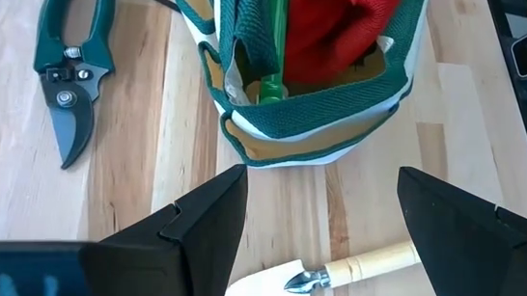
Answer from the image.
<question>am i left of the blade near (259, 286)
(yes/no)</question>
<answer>no</answer>
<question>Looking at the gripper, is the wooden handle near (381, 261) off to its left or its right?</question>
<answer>Right, as far as I can tell.</answer>
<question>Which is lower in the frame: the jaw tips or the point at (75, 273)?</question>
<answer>In the frame, the point at (75, 273) appears lower than the jaw tips.</answer>
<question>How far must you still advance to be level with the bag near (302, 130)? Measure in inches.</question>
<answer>About 1.1 inches, forward only.</answer>
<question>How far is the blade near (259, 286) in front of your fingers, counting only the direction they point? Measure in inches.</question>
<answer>Around 2.9 inches forward.</answer>
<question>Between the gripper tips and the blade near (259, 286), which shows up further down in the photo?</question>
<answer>In the photo, the blade near (259, 286) appears further down.</answer>
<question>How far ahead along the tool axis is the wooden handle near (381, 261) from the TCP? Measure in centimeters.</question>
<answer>Something like 9.2 centimeters.</answer>
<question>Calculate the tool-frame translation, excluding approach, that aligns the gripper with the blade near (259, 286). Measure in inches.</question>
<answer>The gripper should go 1.4 inches left and 4.9 inches down.</answer>
